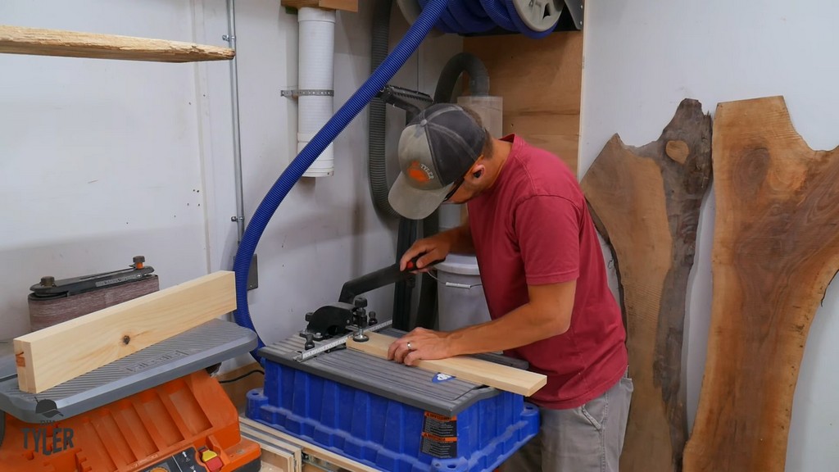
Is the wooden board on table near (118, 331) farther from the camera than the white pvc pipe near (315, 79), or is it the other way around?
white pvc pipe
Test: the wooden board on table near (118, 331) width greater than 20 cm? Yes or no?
no
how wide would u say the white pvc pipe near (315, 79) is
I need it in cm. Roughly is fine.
9
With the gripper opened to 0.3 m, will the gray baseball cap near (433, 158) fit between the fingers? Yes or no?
yes
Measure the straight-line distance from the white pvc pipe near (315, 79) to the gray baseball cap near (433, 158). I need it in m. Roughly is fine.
0.66
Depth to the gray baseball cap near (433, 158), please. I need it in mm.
1806
